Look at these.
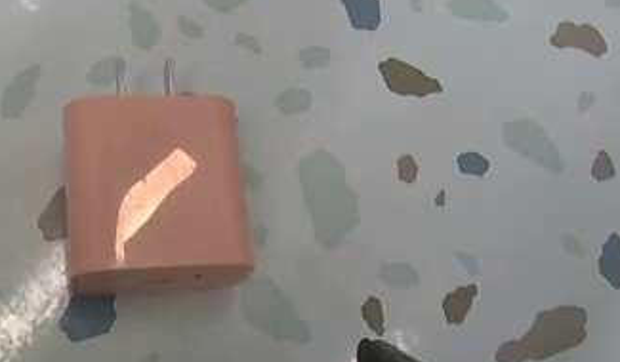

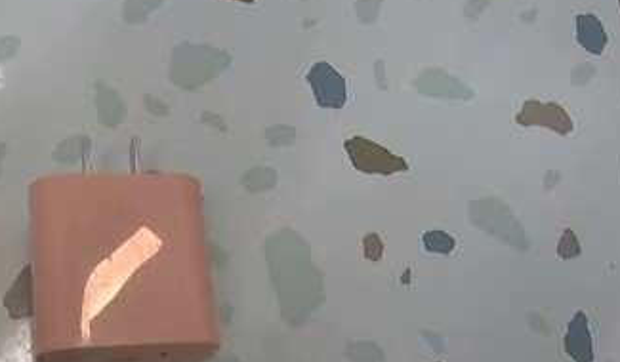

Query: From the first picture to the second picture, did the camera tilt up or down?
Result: up
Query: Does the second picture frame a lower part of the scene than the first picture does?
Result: no
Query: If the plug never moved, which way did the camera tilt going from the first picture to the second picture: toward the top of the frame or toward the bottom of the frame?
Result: toward the top of the frame
